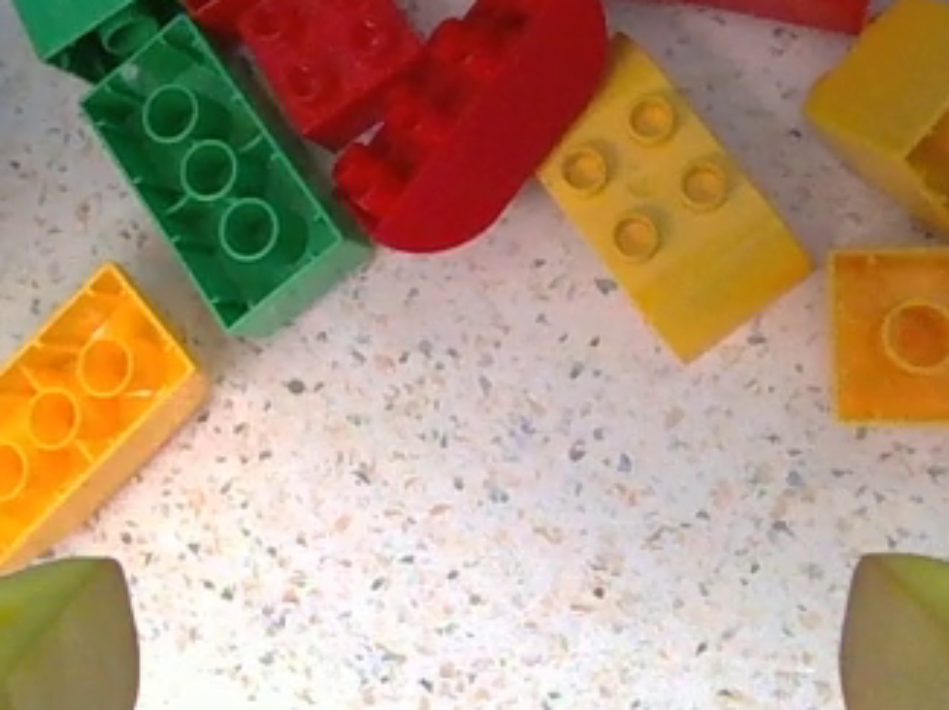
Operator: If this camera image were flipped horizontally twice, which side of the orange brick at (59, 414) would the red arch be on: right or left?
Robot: Right
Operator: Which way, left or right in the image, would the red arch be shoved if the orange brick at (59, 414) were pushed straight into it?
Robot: Right
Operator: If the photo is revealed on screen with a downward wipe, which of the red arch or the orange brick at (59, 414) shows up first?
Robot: The red arch
